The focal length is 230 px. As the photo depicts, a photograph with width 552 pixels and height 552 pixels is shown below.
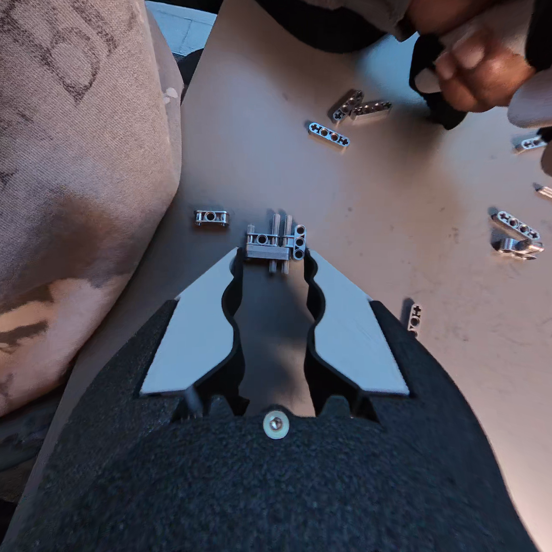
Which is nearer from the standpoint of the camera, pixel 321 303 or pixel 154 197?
pixel 321 303

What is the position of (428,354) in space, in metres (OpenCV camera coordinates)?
(0.047, 0.025, 0.072)

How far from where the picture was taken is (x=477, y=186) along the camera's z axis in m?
0.166

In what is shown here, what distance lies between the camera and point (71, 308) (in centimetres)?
13.2

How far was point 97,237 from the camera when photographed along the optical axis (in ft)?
0.392

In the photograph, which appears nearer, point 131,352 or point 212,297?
point 131,352

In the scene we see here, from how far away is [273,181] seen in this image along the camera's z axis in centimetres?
16.3

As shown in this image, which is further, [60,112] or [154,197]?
[154,197]

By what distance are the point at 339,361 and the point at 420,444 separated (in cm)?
2.5

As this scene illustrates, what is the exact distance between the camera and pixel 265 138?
0.549 feet

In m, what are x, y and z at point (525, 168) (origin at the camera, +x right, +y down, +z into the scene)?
(0.182, -0.079, 0.169)

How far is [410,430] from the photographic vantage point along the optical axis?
54 mm

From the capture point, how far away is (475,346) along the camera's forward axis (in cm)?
14.9

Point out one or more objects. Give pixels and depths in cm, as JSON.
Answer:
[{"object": "grey table", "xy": [373, 194], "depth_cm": 16.3}, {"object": "loose grey connector", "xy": [212, 217], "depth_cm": 15.5}]

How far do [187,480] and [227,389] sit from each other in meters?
0.030

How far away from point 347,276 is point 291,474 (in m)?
0.124

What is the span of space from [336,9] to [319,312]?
21.7 centimetres

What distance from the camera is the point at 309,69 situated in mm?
176
